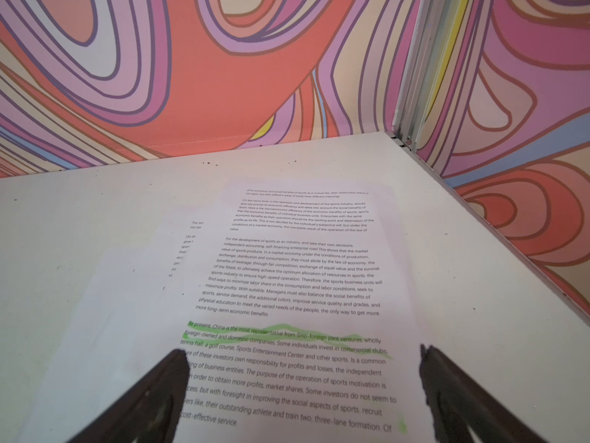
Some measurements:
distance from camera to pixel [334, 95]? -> 38.8cm
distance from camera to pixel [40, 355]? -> 17.9cm
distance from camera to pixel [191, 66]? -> 34.0cm
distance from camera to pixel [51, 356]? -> 17.8cm
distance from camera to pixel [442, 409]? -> 8.1cm
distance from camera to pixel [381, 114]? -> 42.4cm
